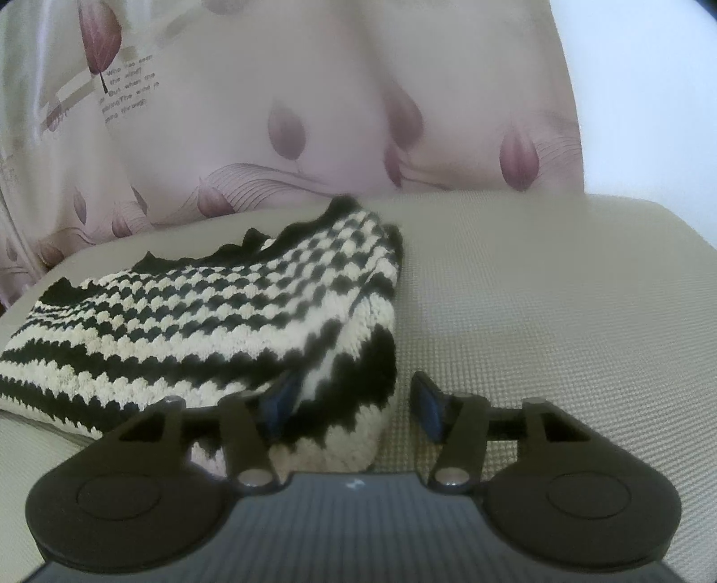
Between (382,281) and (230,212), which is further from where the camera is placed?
(230,212)

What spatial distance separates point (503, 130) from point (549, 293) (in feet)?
0.803

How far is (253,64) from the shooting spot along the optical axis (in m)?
0.337

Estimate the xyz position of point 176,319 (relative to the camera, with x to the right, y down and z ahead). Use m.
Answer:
(-0.113, 0.013, 0.192)

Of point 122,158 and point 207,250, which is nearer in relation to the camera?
point 207,250

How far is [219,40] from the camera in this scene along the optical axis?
0.314 m

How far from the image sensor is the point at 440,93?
31.0 centimetres

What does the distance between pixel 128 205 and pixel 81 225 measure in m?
0.207

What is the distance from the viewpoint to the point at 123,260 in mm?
418

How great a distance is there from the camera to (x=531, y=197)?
13.68 inches

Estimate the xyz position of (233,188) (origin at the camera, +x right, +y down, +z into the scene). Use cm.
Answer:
(-17.5, -16.0, 44.7)

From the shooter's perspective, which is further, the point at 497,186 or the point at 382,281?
the point at 497,186

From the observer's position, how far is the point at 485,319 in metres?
0.186

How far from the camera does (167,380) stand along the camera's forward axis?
0.154 metres

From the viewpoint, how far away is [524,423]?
0.071m

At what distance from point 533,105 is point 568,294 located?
0.262 metres

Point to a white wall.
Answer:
(649, 90)

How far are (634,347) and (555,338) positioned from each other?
54mm
